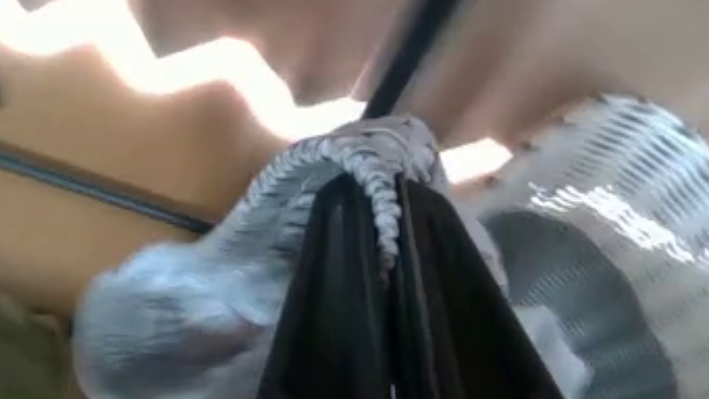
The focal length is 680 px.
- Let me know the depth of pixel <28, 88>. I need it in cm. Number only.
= 75
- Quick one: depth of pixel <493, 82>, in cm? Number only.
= 69
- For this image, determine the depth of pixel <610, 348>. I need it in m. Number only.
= 0.60
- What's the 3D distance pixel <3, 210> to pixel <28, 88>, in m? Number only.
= 0.14
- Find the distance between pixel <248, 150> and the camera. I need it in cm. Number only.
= 82
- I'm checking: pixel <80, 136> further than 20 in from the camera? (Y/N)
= Y
